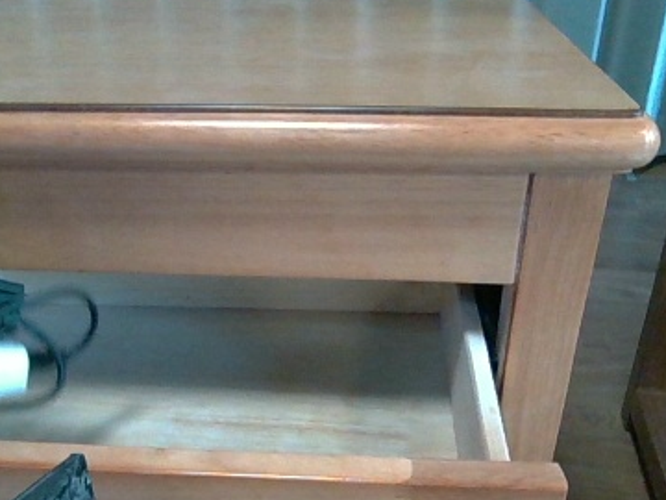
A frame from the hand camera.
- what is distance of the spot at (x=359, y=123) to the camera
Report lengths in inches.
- 13.5 inches
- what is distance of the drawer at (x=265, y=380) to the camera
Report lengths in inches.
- 19.1 inches
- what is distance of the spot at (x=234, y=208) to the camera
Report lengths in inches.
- 14.6 inches
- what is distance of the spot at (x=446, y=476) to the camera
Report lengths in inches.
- 10.4 inches
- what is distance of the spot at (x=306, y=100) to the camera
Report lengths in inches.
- 14.0 inches
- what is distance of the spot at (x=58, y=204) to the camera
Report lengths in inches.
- 14.7 inches
